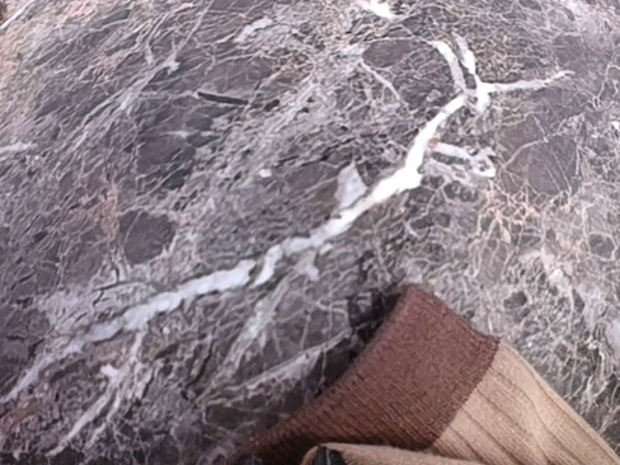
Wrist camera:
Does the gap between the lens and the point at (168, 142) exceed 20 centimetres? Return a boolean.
False
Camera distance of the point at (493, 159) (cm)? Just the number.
12.7
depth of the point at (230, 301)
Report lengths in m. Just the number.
0.112
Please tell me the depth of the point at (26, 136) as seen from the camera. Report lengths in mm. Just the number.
126
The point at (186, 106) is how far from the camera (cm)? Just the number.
13.0
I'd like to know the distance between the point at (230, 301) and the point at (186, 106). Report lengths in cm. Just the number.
6.4
